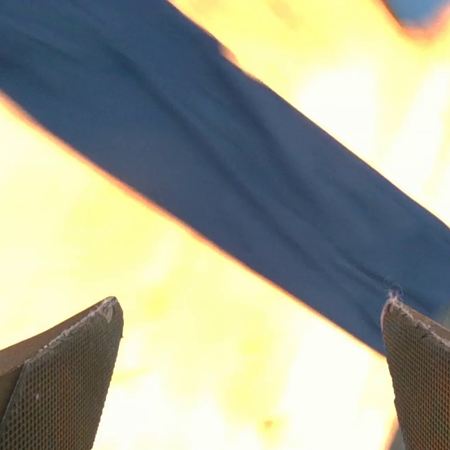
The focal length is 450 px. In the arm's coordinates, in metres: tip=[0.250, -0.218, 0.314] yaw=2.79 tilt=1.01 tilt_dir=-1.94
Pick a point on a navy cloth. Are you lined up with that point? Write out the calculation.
Navy cloth: pixel (122, 77)
Where the gripper would land if lowered vertically: (245, 314)
Error right in the image ≈ -0.138 m
Error up in the image ≈ 0.256 m
Image right, in the arm's axes = (cos(yaw), sin(yaw)) = (cos(2.79), sin(2.79)) = (-0.939, 0.344)
Image up, in the arm's axes = (-sin(yaw), cos(yaw)) = (-0.344, -0.939)
Move = error right * image right + error up * image up = -0.138 * (-0.939, 0.344) + 0.256 * (-0.344, -0.939) = (0.042, -0.288) m
Goal = tip + move = (0.250, -0.218) + (0.042, -0.288) = (0.292, -0.506) m
Distance to move = sqrt(0.042^2 + (-0.288)^2) = 0.291 m
Lined up (within 0.02 m)? 0.291 >= 0.02, so no
